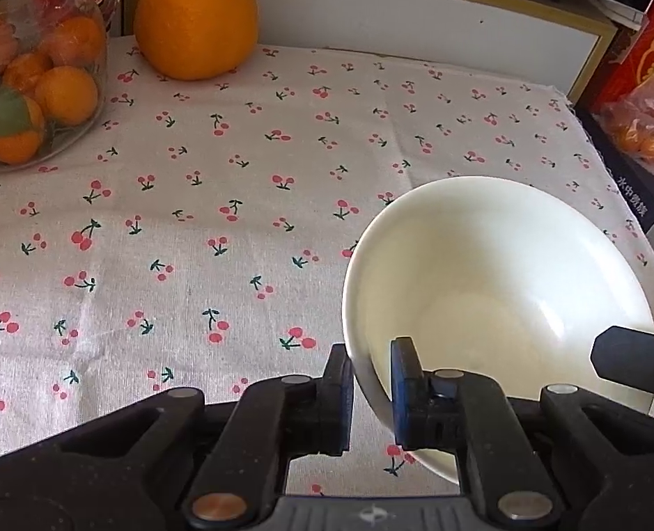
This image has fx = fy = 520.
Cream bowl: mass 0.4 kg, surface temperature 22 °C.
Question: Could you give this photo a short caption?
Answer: Gripper reaching for a cream bowl

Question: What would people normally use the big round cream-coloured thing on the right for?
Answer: Holding or serving food

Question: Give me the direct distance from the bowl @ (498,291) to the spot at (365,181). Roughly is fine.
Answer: approximately 16 cm

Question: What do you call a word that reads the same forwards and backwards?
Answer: A word that reads the same in both directions is called a palindrome.

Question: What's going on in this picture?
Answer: A black two-fingered gripper is at the rim of a tilted cream bowl on a patterned cloth, with orange fruit towards the back.

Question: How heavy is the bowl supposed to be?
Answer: 0.4 kg

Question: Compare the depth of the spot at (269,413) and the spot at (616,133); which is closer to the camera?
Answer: the spot at (269,413)

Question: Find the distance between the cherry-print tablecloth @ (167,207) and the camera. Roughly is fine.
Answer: approximately 29 cm

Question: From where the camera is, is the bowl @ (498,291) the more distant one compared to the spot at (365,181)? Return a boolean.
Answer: false

